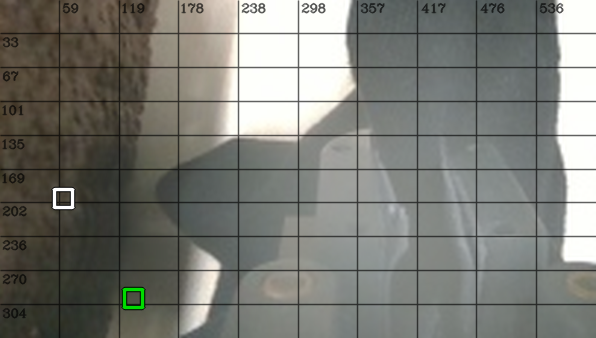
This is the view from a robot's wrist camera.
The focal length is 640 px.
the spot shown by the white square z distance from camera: 14.5 cm.
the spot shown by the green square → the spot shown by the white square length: 8.1 cm.
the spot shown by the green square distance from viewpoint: 21.7 cm.
